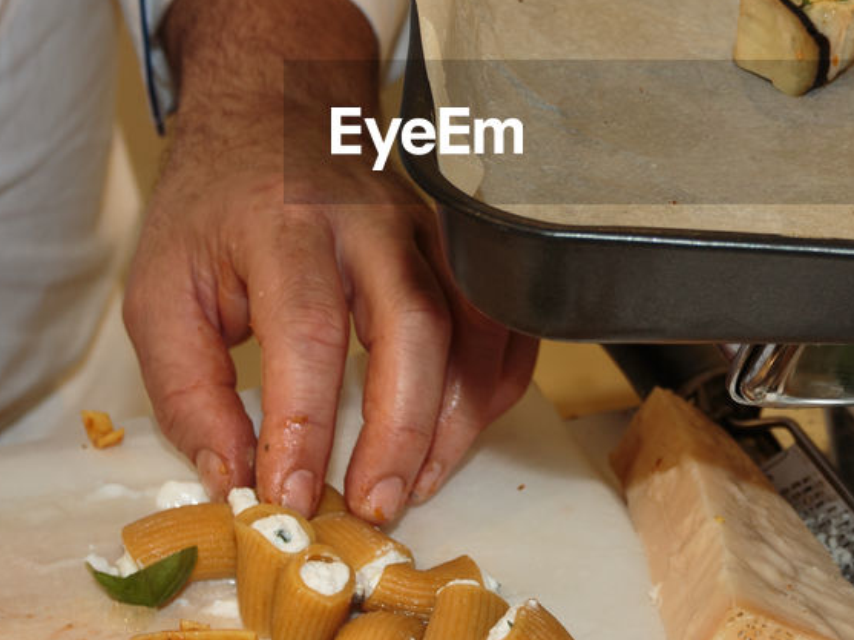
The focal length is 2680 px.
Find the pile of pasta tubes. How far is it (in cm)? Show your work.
Location: (338, 605)
Edge pixels: (129, 554), (569, 633)
Span in pixels = √((569 - 129)² + (633 - 554)²) = 447 px
Physical span ≈ 13.3 cm
Distance from the camera = focal length × physical span / span in pixels = 2680 × 13.3 / 447 = 79.7 cm
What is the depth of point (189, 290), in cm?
92.2
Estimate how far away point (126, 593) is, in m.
0.809
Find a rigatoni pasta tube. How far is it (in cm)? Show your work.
Location: (264, 560)
Edge pixels: (250, 630), (275, 505)
Span in pixels = √((275 - 250)² + (630 - 505)²) = 127 px
Physical span ≈ 3.8 cm
Distance from the camera = focal length × physical span / span in pixels = 2680 × 3.8 / 127 = 80.2 cm
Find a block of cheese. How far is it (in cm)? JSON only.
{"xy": [741, 560], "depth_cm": 78.4}
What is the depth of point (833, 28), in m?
0.878
